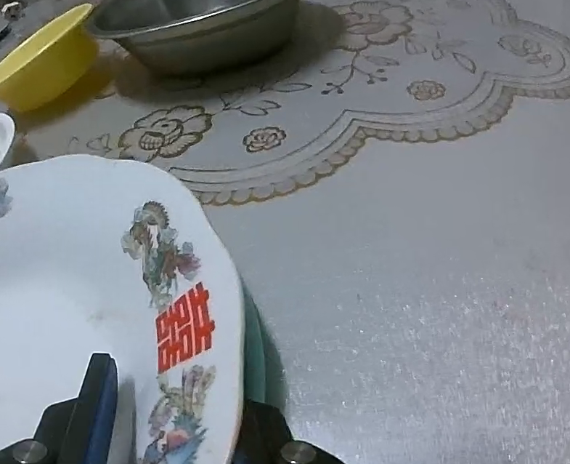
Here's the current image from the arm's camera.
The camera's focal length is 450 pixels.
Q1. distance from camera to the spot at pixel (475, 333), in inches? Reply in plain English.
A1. The scene depth at the spot at pixel (475, 333) is 5.4 inches.

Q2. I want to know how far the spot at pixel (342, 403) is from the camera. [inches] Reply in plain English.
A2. The distance between the lens and the spot at pixel (342, 403) is 5.0 inches.

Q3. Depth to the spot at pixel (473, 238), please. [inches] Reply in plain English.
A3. Measured from the camera, the spot at pixel (473, 238) is 6.3 inches away.

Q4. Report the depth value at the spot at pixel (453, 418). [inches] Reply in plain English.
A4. The spot at pixel (453, 418) appears at a camera distance of 4.7 inches.

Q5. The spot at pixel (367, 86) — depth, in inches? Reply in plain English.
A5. Relative to the camera, the spot at pixel (367, 86) sits at a depth of 9.5 inches.

